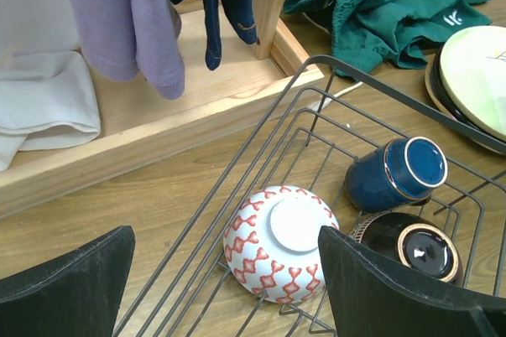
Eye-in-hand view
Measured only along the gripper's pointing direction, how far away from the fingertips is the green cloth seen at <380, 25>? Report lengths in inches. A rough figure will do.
15 inches

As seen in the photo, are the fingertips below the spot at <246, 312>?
no

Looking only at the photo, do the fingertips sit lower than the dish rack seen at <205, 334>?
no

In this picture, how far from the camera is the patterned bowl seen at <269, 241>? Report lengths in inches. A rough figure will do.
11 inches

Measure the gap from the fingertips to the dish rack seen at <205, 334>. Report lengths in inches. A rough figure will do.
8 inches

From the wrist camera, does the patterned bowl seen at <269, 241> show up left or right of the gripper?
right

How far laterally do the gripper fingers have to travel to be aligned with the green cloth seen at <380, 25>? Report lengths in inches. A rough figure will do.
8 inches to the right

